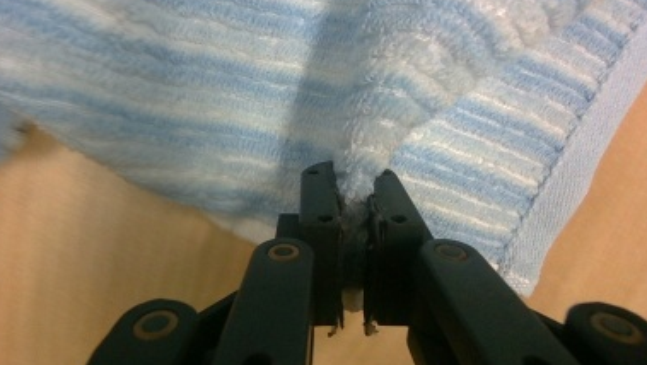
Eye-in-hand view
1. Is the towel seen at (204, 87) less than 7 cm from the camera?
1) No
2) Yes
1) No
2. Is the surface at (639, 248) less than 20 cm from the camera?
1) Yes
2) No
1) Yes
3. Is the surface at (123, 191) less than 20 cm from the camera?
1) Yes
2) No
1) Yes
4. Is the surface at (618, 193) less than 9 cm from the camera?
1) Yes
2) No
2) No
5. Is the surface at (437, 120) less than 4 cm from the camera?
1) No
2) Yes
1) No
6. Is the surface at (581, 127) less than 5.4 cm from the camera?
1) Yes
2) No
2) No
